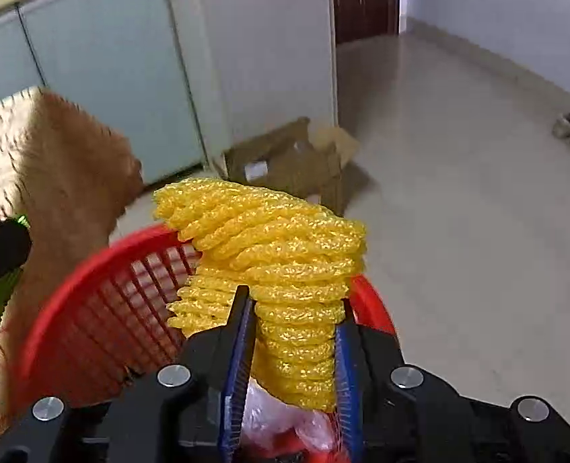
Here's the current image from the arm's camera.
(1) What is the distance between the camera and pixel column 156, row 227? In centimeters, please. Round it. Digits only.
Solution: 26
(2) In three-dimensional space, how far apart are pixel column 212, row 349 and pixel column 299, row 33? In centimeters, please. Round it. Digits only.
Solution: 94
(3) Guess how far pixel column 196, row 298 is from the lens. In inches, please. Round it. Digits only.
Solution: 6
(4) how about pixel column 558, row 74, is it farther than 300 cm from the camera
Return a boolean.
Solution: False
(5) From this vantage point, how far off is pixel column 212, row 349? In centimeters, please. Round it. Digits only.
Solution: 9
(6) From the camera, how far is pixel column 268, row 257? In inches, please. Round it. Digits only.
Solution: 4
